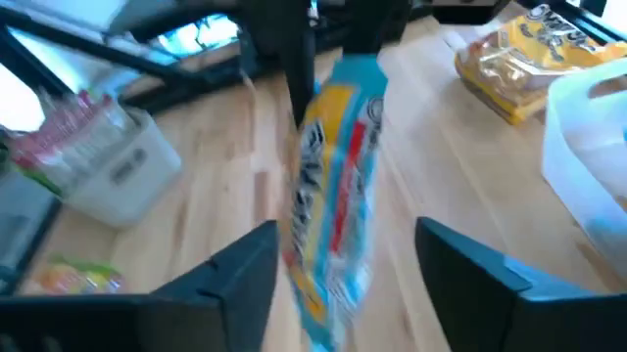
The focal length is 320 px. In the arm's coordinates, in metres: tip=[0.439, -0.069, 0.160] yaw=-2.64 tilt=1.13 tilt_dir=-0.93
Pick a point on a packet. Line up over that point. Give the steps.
Packet: pixel (333, 196)
Spot straight below the gripper: below the image
Gap right in the image ~ -0.009 m
Gap up in the image ~ 0.029 m
Image right, in the arm's axes = (cos(yaw), sin(yaw)) = (cos(-2.64), sin(-2.64)) = (-0.877, -0.481)
Image up, in the arm's axes = (-sin(yaw), cos(yaw)) = (0.481, -0.877)
Move = gap right * image right + gap up * image up = -0.009 * (-0.877, -0.481) + 0.029 * (0.481, -0.877) = (0.022, -0.021) m
New position = tip + move = (0.439, -0.069) + (0.022, -0.021) = (0.461, -0.090) m
Length of the move = sqrt(0.022**2 + (-0.021)**2) = 0.030 m
Lined up to begin with (within 0.02 m)? 0.030 >= 0.02, so no
